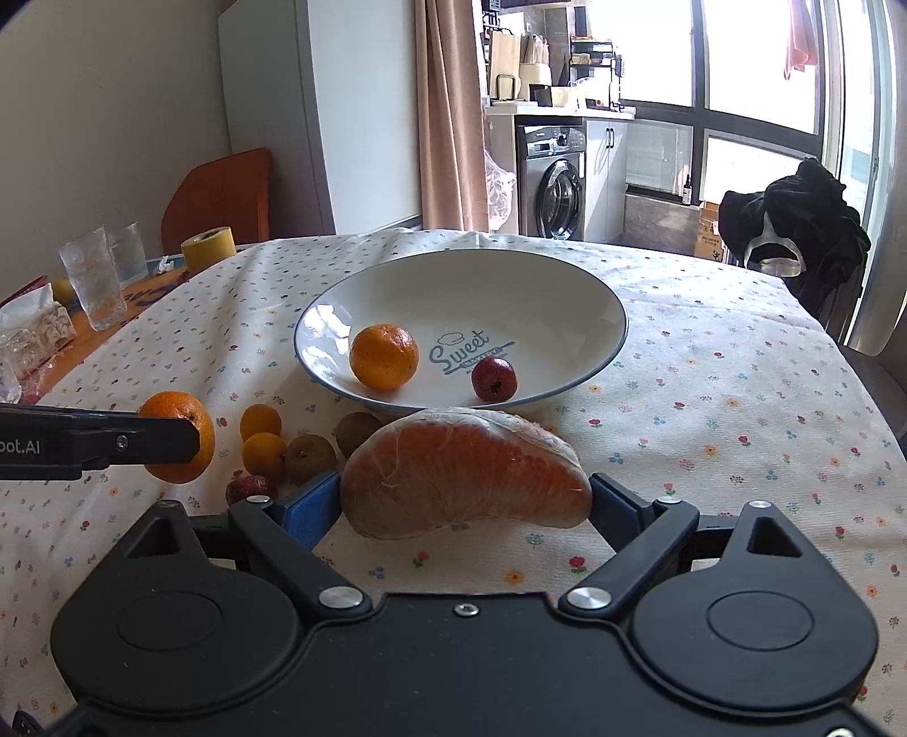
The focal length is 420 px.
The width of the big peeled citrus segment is 0.036 meters.
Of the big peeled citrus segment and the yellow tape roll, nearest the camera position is the big peeled citrus segment.
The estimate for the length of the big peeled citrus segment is 0.075 meters.
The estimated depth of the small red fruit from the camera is 0.223 meters.
